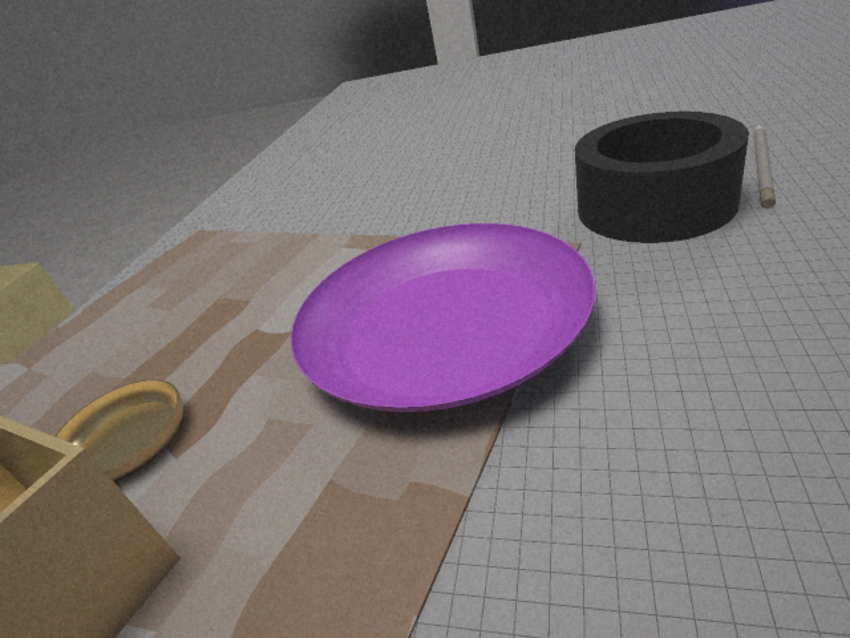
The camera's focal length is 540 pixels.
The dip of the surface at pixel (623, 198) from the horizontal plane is 90°.
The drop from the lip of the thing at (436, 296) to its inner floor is 20 millimetres.
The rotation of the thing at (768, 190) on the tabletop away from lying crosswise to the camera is 67°.
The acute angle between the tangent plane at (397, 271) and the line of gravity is 62°.
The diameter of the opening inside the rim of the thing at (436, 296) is 168 millimetres.
